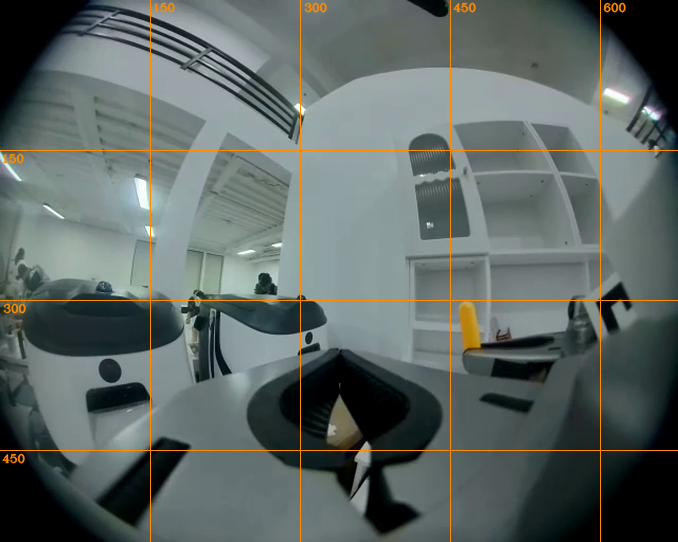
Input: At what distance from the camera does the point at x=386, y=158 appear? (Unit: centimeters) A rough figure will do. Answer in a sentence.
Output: The point at x=386, y=158 appears at a camera distance of 97cm.
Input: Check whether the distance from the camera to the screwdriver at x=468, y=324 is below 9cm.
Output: no
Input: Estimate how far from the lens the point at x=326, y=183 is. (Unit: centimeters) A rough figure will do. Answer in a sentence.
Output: The point at x=326, y=183 has a depth from the camera of 127cm.
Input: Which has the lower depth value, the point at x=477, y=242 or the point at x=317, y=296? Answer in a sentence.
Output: For the point at x=477, y=242 versus the point at x=317, y=296, closer to the camera is the point at x=477, y=242.
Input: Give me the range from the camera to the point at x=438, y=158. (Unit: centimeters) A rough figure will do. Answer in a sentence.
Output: The point at x=438, y=158 has a depth from the camera of 55cm.
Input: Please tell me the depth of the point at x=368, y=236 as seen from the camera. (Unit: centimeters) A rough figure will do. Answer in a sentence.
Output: The range from the camera to the point at x=368, y=236 is 99cm.
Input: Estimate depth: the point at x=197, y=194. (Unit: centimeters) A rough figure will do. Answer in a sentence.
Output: Looking through the camera, the point at x=197, y=194 is about 87cm away.
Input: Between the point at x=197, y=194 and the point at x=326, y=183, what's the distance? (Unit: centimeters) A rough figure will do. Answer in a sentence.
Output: The actual distance between the point at x=197, y=194 and the point at x=326, y=183 is close to 102cm.
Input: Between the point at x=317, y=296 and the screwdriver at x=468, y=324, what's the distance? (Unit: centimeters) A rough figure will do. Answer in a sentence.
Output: A string stretched from the point at x=317, y=296 to the screwdriver at x=468, y=324 would measure 108cm.
